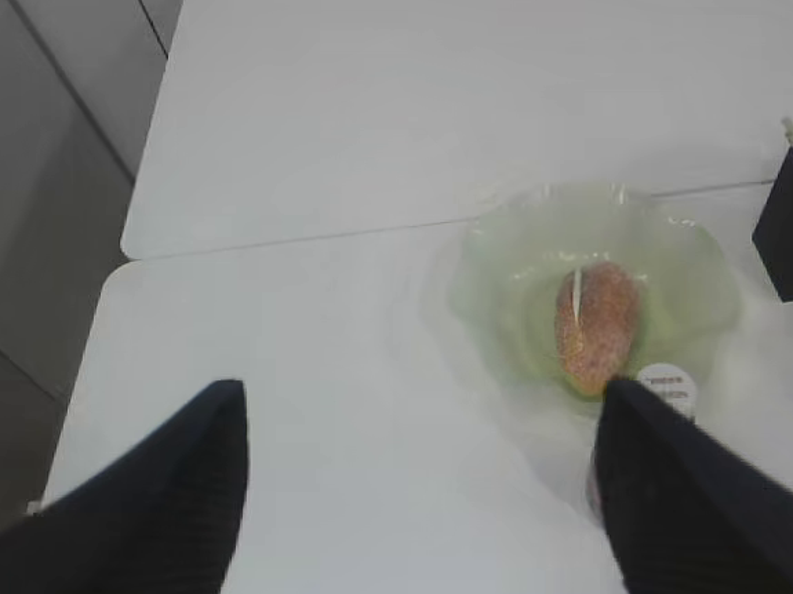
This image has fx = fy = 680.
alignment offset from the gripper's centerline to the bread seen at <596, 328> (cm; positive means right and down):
13, 16
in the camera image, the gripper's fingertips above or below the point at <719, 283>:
below
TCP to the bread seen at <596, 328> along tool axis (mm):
345
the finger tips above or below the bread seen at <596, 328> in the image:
below
